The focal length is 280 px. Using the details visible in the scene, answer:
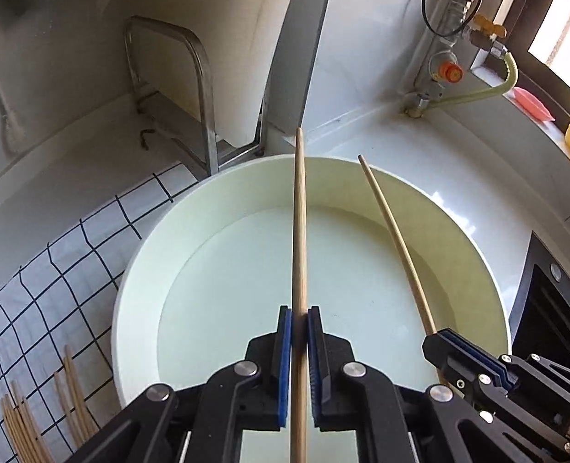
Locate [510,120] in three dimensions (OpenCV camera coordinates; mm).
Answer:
(382, -198, 339)

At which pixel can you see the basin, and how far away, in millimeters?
[138, 259], 167 millimeters

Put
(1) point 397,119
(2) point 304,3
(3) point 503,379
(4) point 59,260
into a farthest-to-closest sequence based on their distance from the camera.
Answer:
1. (1) point 397,119
2. (4) point 59,260
3. (2) point 304,3
4. (3) point 503,379

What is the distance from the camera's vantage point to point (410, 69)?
1.282 ft

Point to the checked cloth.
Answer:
(24, 303)

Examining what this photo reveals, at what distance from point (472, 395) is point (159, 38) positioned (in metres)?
0.385

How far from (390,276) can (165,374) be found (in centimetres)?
21.0

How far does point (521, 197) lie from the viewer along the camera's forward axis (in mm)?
382

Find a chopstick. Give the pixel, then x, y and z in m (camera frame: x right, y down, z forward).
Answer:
[299, 229], at (0.008, -0.001, 0.147)

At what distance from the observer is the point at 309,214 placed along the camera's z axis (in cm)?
26.9

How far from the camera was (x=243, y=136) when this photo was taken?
237 millimetres

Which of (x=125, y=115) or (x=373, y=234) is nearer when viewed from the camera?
(x=373, y=234)

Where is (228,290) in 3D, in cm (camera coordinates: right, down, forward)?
(-4.6, 4.7, 22.1)

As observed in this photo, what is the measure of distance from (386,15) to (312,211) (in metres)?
0.252

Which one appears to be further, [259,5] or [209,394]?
[259,5]

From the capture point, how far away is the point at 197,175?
0.275 metres

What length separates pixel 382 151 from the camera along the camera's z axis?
384 mm

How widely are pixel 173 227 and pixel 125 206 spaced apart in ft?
0.310

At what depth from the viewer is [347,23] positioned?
0.215 metres

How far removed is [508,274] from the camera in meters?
0.295
